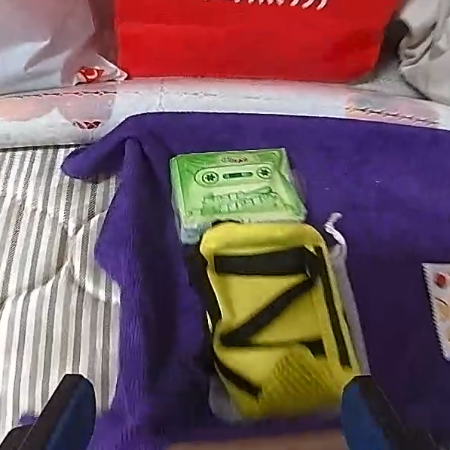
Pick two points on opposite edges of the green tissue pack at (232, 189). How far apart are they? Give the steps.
Real size: about 7.5 cm
Endpoints: (172, 201), (294, 177)
Size in the image = sqrt((294 - 172)^2 + (201 - 177)^2) = 124 px
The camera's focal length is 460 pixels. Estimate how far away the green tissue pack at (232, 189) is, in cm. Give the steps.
Distance = focal length * real size / size in the image = 460 * 7.5 / 124 = 27.8 cm
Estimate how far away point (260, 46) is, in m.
0.340
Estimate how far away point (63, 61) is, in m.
0.300
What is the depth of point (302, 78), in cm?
36.9
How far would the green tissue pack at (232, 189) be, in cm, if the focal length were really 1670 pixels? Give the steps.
Distance = focal length * real size / size in the image = 1670 * 7.5 / 124 = 101.0 cm
